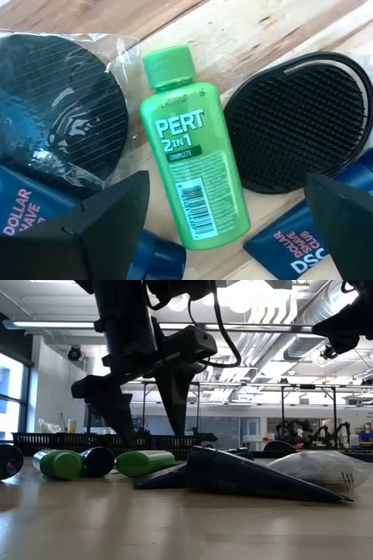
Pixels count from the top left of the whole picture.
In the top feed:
the black brush disc near (x=304, y=124) forward separation from the jaw tips along the tool axis - 4 centimetres
gripper-frame in-plane gripper move to the wrapped black disc near (x=39, y=109) - left 8 centimetres / up 3 centimetres
jaw alignment to the black brush disc near (x=304, y=124) - right 5 centimetres / up 2 centimetres
